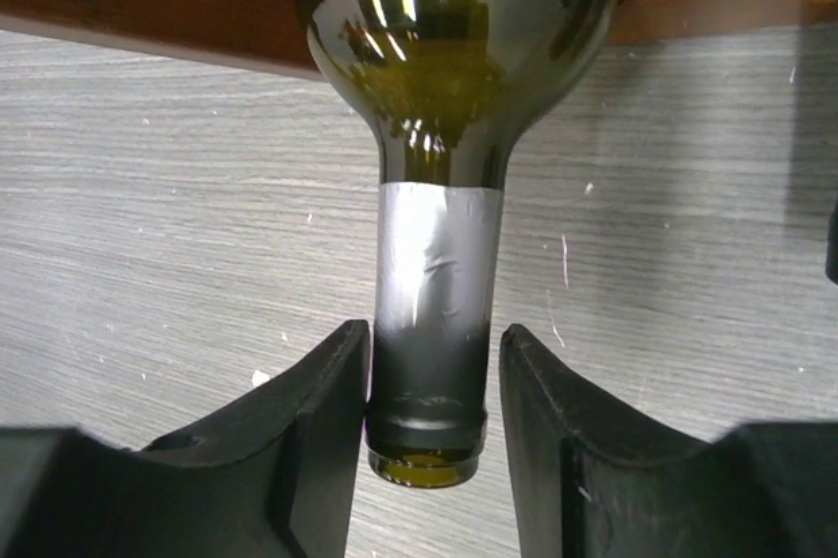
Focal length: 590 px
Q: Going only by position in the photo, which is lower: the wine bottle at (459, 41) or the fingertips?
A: The fingertips.
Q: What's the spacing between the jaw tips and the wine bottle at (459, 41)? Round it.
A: Approximately 0.07 metres.
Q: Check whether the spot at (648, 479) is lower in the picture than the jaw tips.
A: Yes.
